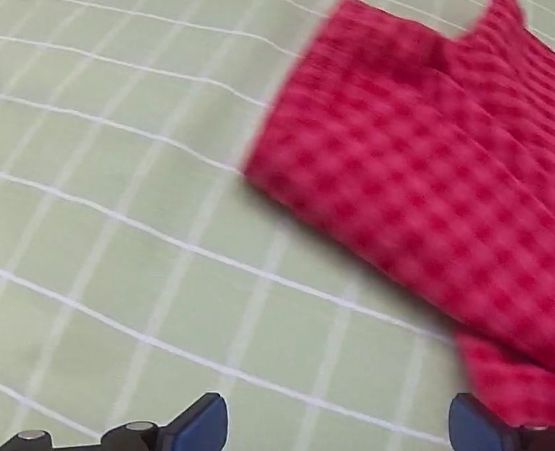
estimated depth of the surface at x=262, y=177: 0.212 m
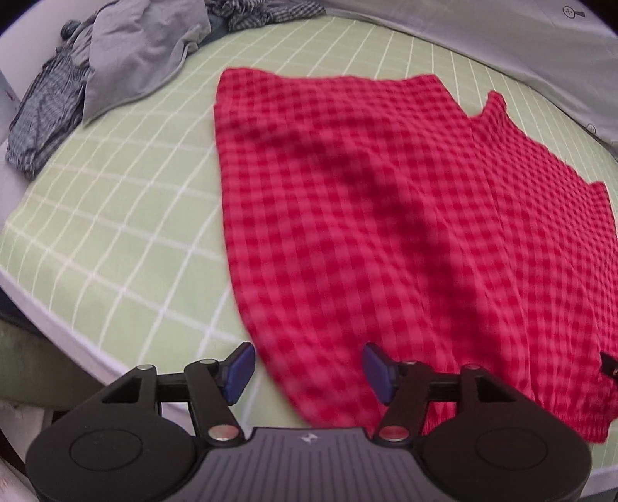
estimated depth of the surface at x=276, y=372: 0.143 m
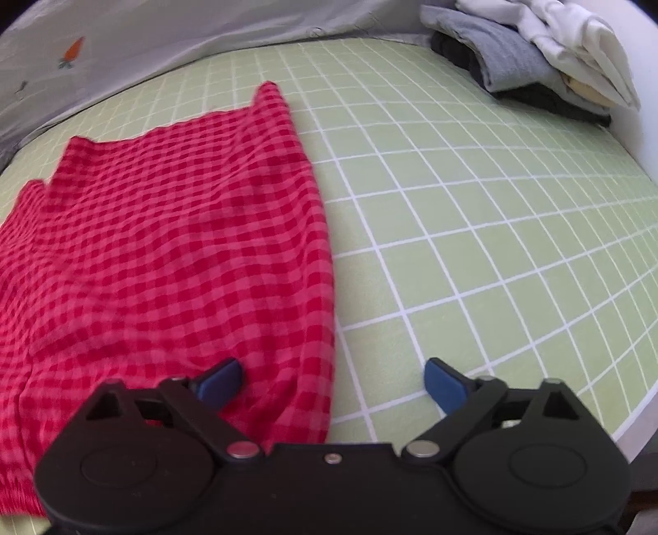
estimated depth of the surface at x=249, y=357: 0.144 m
